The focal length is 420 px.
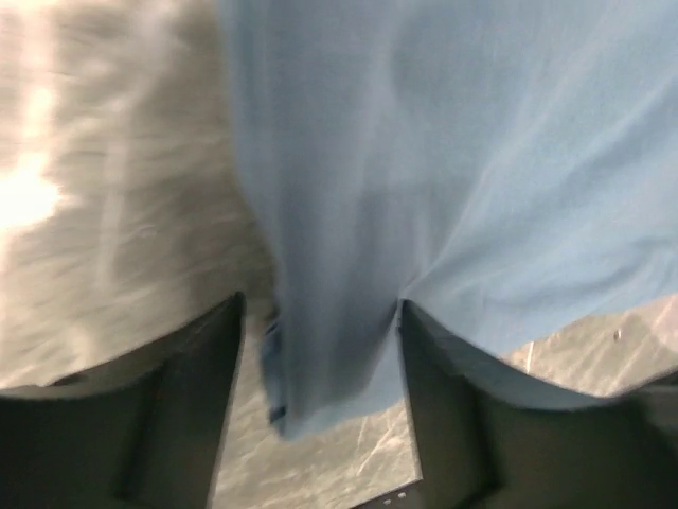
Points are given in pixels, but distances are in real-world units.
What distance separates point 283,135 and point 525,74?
0.094 metres

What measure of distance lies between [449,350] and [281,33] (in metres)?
0.104

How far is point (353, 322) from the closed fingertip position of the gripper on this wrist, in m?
0.017

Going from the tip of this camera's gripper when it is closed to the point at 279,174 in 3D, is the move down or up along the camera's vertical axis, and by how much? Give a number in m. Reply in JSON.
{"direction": "up", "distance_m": 0.045}

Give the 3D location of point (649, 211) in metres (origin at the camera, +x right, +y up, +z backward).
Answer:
(0.160, 0.023, -0.209)

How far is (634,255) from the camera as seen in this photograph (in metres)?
0.216

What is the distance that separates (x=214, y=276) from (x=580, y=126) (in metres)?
0.162

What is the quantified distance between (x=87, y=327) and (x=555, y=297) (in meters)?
0.204

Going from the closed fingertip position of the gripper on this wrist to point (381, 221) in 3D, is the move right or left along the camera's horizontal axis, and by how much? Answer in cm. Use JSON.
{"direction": "right", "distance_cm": 2.2}

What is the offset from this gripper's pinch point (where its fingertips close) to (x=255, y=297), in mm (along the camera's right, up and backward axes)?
(-27, 2, -16)

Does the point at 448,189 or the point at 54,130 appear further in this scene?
the point at 448,189

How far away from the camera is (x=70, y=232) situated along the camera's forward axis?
5.04 inches

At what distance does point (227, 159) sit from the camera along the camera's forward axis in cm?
13.8

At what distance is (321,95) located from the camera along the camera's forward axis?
0.132 m

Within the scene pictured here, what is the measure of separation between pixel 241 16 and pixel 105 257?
8.7 centimetres

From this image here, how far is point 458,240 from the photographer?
0.557 feet

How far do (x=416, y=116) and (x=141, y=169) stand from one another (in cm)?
9.3

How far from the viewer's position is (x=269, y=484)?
219 mm

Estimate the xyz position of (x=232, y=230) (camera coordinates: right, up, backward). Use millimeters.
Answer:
(-38, 10, -150)

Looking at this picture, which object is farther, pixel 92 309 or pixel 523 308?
pixel 523 308

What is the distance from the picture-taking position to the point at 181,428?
8.9 cm

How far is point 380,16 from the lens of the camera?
0.129m

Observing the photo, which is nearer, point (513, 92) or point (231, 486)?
point (513, 92)

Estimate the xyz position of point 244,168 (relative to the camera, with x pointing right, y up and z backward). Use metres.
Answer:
(-0.032, 0.030, -0.142)

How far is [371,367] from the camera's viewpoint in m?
0.168

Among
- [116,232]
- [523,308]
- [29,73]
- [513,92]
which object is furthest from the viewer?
[523,308]

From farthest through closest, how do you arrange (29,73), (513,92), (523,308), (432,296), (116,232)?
1. (523,308)
2. (432,296)
3. (513,92)
4. (116,232)
5. (29,73)
